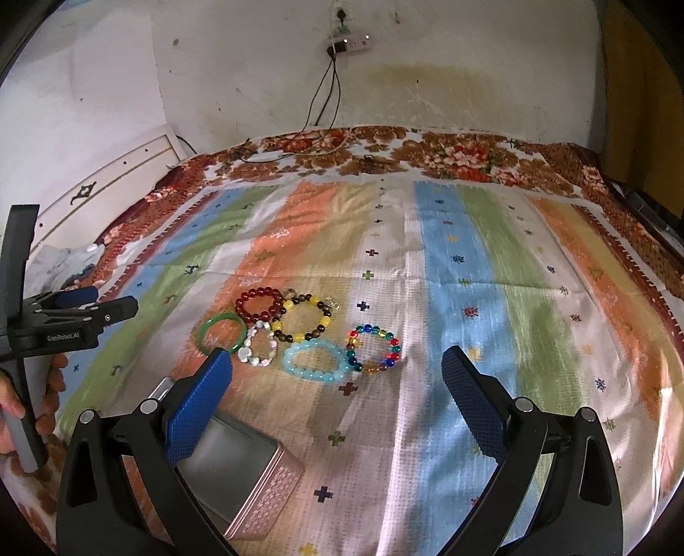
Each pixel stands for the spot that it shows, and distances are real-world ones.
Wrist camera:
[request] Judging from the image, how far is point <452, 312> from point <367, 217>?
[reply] 28.6cm.
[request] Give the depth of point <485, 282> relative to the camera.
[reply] 35.0cm.
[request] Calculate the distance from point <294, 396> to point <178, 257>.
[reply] 42.4cm.
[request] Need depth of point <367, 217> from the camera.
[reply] 52.9cm.
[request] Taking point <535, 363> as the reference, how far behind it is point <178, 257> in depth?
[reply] 25.2cm.
